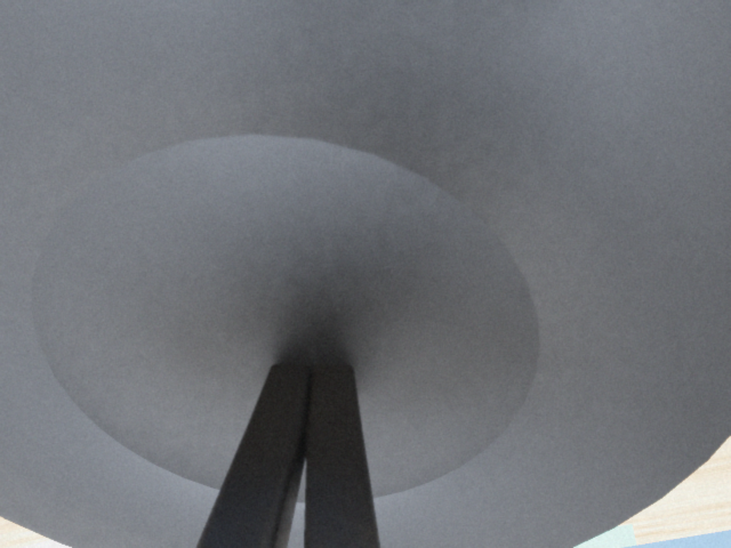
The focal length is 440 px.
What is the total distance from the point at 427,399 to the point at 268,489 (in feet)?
0.158

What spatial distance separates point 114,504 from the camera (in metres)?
0.134

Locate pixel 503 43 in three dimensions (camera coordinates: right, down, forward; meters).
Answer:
(0.019, -0.032, 0.060)

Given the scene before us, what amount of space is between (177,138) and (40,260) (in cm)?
4.3

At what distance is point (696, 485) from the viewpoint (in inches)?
5.54

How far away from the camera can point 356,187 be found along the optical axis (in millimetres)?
80

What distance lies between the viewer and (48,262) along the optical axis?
0.091 m

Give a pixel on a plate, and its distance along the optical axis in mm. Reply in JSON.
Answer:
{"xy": [371, 242], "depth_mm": 87}

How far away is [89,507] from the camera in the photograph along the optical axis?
0.439 ft

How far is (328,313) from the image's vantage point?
9.8cm

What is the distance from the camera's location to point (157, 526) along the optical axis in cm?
14.1

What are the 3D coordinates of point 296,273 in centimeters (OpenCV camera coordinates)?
(-1.4, 0.0, 9.2)

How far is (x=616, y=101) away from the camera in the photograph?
0.064 metres
